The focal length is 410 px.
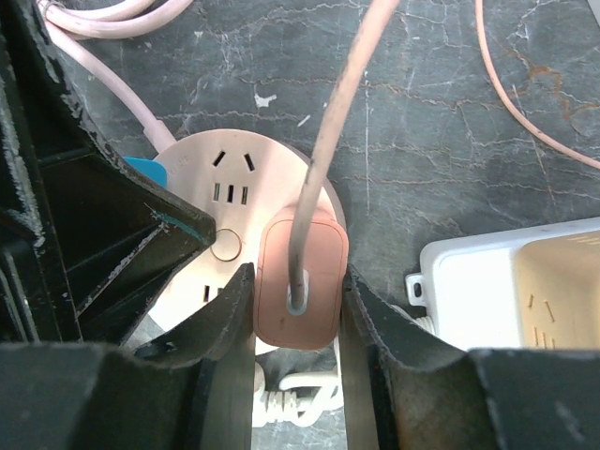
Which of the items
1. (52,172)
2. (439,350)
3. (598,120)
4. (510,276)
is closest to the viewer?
(439,350)

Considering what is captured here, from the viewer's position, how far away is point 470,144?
19.8cm

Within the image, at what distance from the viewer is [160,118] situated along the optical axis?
0.208 m

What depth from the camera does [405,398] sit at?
53 millimetres

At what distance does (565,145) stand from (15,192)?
0.726 feet

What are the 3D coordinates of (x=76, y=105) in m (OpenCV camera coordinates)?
(-0.048, -0.026, 0.088)

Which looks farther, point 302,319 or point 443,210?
point 443,210

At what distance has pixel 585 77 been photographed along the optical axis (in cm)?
19.2

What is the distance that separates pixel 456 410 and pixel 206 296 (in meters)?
0.156

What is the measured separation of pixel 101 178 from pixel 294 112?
0.375 ft

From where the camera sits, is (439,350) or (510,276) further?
(510,276)

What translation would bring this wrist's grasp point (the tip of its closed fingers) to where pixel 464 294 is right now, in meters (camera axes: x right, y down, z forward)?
(0.071, 0.013, 0.025)

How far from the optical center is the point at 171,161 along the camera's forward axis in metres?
0.173

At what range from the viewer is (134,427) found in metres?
0.041

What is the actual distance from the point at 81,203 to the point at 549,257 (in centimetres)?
15.6

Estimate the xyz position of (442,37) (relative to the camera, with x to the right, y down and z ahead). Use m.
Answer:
(0.069, -0.090, 0.194)

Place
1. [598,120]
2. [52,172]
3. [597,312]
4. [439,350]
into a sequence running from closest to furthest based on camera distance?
[439,350] < [52,172] < [597,312] < [598,120]

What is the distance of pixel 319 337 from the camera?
0.416 feet

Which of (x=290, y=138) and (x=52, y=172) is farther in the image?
(x=290, y=138)

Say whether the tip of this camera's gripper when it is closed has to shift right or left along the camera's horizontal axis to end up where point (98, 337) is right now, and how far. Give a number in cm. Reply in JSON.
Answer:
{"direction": "left", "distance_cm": 6.1}

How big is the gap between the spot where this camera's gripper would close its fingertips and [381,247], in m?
0.070

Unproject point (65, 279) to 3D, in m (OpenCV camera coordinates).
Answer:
(-0.055, 0.013, 0.095)

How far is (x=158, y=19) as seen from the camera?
0.638ft

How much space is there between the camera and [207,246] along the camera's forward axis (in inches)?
6.68

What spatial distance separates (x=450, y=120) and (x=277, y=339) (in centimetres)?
13.9

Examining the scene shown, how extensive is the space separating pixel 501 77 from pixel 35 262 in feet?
0.670

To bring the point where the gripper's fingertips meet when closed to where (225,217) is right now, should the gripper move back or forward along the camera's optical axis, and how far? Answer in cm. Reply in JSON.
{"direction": "forward", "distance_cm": 2.2}
